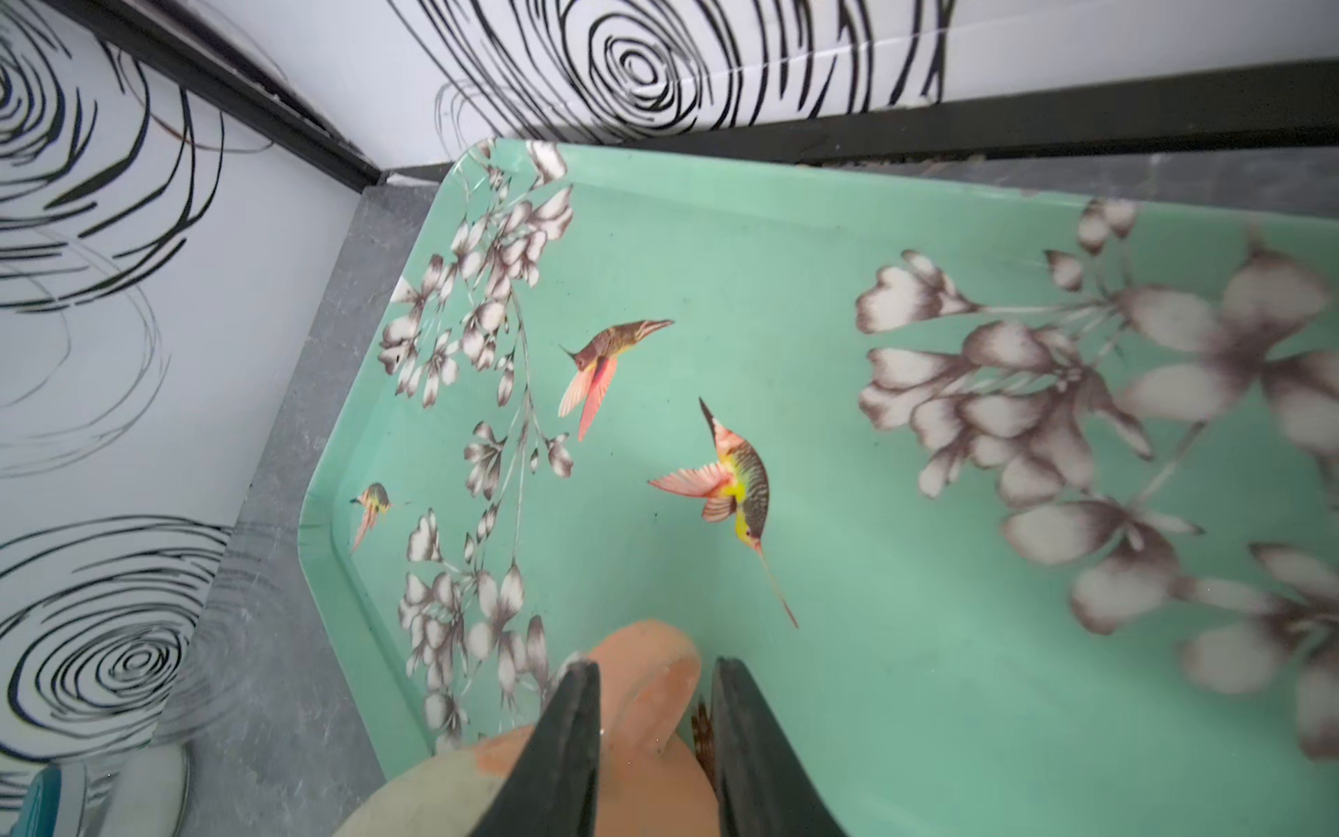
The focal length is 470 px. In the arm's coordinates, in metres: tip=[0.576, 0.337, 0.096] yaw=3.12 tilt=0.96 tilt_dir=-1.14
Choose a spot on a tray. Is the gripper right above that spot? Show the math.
Tray: pixel (1043, 440)
Where the gripper would land: (776, 657)
Gap right in the image: about 0.082 m
Gap up in the image: about 0.054 m
Image right, in the arm's axes = (cos(yaw), sin(yaw)) = (cos(3.12), sin(3.12)) = (-1.000, 0.022)
Image up, in the arm's axes = (-sin(yaw), cos(yaw)) = (-0.022, -1.000)
Move = gap right * image right + gap up * image up = 0.082 * (-1.000, 0.022) + 0.054 * (-0.022, -1.000) = (-0.083, -0.052) m
Goal = tip + move = (0.576, 0.337) + (-0.083, -0.052) = (0.493, 0.285) m
Length of the move = sqrt((-0.083)^2 + (-0.052)^2) = 0.098 m
Lined up (within 0.02 m)? 0.098 >= 0.02, so no
